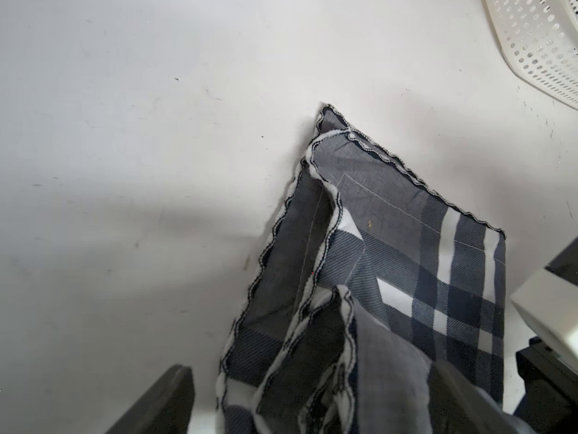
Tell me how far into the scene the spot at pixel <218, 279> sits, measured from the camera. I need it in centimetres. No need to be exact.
16
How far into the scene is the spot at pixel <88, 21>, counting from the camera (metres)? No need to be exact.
0.16
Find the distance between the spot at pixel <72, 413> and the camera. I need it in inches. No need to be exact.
5
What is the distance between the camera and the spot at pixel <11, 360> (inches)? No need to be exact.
5
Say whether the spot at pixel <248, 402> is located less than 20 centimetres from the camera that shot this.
yes
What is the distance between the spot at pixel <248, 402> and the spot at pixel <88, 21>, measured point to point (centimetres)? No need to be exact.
19
